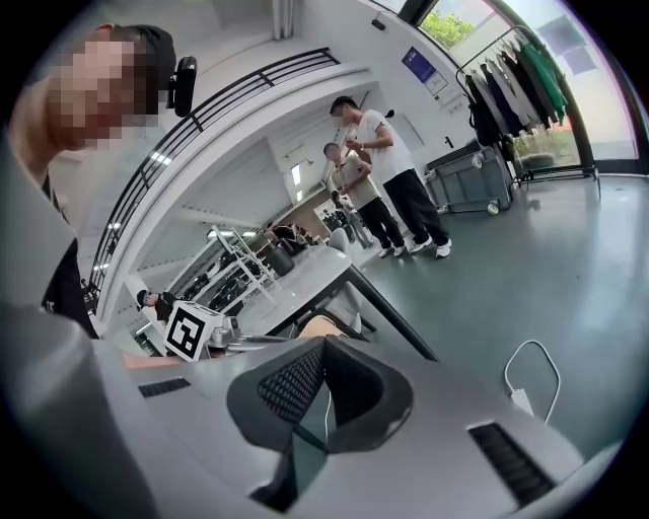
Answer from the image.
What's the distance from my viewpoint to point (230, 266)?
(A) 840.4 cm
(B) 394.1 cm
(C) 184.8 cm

(C) 184.8 cm

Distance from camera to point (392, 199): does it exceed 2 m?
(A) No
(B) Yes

(A) No

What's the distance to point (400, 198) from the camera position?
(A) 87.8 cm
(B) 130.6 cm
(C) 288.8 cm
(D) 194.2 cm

(B) 130.6 cm

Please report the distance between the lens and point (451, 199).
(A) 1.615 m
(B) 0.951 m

(A) 1.615 m

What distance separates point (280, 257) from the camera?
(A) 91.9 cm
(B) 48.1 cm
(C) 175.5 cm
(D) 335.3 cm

(A) 91.9 cm

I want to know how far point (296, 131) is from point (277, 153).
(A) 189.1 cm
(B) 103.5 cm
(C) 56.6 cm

(C) 56.6 cm

